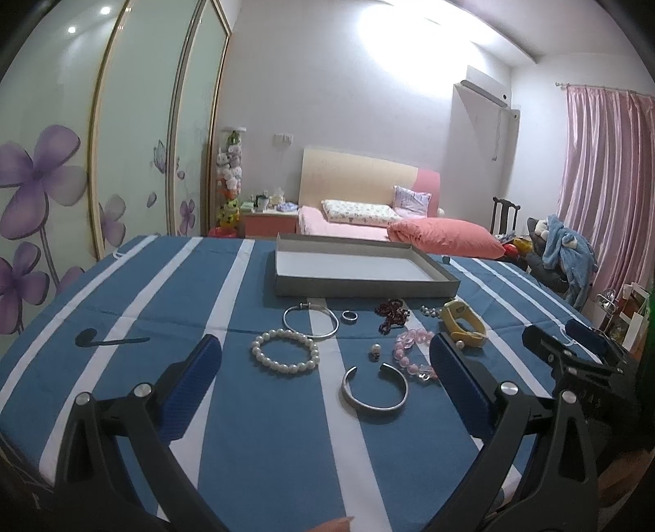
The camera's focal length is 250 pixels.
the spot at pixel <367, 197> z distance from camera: 2.39 m
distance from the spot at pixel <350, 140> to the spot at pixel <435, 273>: 2.13 m
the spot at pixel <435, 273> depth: 0.50 m
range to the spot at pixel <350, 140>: 2.23 m
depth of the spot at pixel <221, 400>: 0.19 m
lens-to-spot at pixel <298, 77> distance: 1.89 m
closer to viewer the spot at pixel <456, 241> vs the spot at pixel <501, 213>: the spot at pixel <456, 241>
